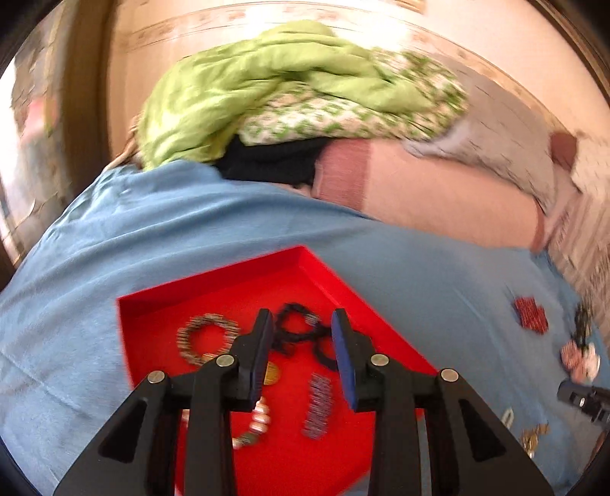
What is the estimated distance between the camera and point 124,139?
0.694 metres

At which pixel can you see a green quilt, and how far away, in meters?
[275,88], 0.452 meters

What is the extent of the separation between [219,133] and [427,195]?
0.499 meters

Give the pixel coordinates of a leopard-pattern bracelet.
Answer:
(208, 340)

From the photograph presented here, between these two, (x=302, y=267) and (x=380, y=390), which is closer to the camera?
(x=380, y=390)

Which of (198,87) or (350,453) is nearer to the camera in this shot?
(350,453)

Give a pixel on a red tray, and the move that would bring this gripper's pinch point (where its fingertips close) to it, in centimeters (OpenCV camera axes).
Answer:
(214,282), offset (-9.8, -0.4, 11.5)

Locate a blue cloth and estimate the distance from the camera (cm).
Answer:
(153, 229), 29.5 cm

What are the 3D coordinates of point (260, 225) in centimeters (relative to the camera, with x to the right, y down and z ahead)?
(-7.0, -4.9, 38.2)

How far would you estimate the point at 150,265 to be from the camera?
0.246 m

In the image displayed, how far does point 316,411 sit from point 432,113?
58.4cm

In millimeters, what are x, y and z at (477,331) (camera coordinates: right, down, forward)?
(257, 112, 260)

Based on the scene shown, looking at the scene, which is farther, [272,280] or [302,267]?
[302,267]

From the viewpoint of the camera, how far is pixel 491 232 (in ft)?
1.625

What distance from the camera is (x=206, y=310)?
0.757 ft

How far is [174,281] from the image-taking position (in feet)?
0.699

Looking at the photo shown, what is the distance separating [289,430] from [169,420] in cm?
13.6

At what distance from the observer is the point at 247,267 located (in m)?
0.265

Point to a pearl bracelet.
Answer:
(256, 420)

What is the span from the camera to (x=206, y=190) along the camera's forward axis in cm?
38.6

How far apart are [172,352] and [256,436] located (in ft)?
0.356

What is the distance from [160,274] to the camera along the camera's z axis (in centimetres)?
24.5

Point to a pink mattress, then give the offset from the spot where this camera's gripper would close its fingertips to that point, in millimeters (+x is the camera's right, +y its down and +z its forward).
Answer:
(439, 191), offset (320, -185, 341)
